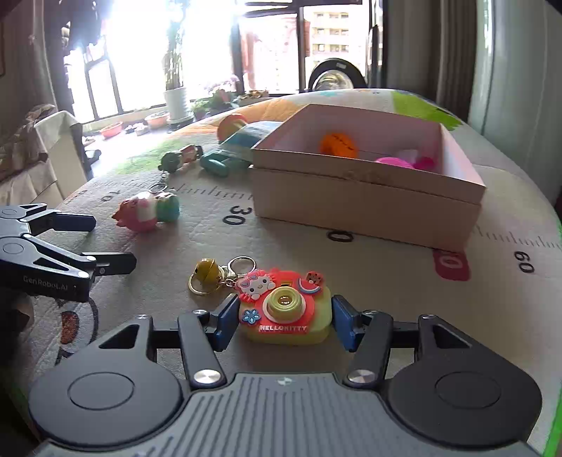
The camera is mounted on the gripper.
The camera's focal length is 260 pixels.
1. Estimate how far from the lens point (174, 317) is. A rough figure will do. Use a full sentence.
In this image, the depth of point (174, 317) is roughly 165 mm.
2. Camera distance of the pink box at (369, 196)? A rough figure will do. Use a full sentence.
The pink box at (369, 196) lies at roughly 196 mm from the camera.
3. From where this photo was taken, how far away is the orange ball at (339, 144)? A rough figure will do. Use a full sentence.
The depth of the orange ball at (339, 144) is 326 mm.
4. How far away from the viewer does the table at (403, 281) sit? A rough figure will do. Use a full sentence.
The camera sees the table at (403, 281) at a depth of 181 mm.
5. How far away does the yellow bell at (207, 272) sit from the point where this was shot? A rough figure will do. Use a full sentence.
The estimated depth of the yellow bell at (207, 272) from the camera is 173 mm.
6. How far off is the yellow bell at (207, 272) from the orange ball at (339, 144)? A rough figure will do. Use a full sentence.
A straight line from the orange ball at (339, 144) to the yellow bell at (207, 272) would be 245 mm long.
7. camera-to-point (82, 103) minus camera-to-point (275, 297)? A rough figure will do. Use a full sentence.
The distance from the camera to point (82, 103) exceeds that to point (275, 297) by 2739 mm.
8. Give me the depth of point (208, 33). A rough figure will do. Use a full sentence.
Point (208, 33) is at a depth of 2096 mm.
